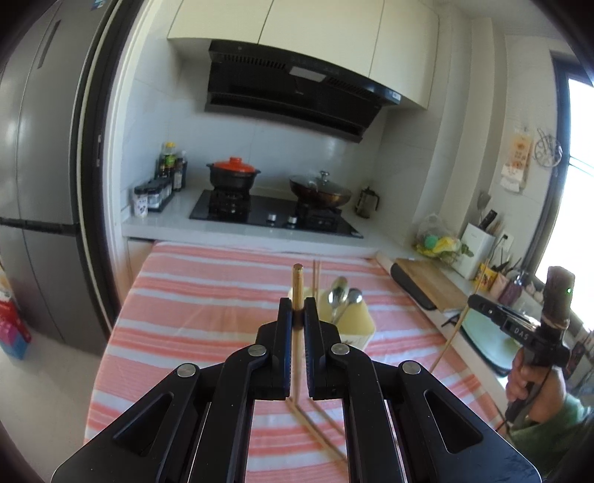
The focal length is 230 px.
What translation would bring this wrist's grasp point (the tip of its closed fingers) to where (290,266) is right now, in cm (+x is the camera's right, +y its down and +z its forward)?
(-1.7, 3.3, 63.9)

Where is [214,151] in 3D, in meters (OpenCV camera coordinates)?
(-0.447, -0.521, 1.134)

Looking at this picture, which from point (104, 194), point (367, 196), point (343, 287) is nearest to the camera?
point (343, 287)

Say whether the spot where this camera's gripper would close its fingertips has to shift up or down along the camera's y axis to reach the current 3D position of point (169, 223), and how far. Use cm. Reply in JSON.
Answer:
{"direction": "up", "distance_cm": 11.3}

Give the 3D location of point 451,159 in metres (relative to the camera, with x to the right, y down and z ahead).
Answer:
(0.818, -0.452, 0.929)

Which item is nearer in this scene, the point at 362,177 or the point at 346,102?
the point at 346,102

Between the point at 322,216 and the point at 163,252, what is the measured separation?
71.4 cm

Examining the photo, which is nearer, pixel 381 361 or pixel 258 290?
pixel 381 361

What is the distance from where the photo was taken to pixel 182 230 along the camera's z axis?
71.2 centimetres

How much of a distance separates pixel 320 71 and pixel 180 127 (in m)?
0.779

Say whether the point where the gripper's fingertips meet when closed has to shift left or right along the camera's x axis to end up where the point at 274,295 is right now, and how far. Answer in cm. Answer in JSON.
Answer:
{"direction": "left", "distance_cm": 5.6}

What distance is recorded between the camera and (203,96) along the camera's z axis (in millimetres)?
974

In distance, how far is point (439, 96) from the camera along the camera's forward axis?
0.802m

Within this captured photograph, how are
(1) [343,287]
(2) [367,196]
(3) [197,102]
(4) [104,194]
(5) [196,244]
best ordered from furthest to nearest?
(2) [367,196] → (3) [197,102] → (5) [196,244] → (4) [104,194] → (1) [343,287]

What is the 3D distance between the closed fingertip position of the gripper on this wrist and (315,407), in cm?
33.1

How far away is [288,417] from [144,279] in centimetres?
48.5

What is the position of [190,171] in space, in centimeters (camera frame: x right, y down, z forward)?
(-58.7, -41.9, 114.2)

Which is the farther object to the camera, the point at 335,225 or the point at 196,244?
the point at 335,225

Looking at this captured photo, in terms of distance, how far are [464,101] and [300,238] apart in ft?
3.786

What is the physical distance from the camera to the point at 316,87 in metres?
0.916

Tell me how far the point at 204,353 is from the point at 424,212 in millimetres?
1122

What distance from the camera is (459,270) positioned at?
918 mm

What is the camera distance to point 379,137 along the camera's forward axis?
51.32 inches

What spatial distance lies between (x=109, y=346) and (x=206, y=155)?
3.555 feet

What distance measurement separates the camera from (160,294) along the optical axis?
0.488m

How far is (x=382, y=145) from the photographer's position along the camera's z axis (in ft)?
4.229

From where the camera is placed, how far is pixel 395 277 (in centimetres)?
81.3
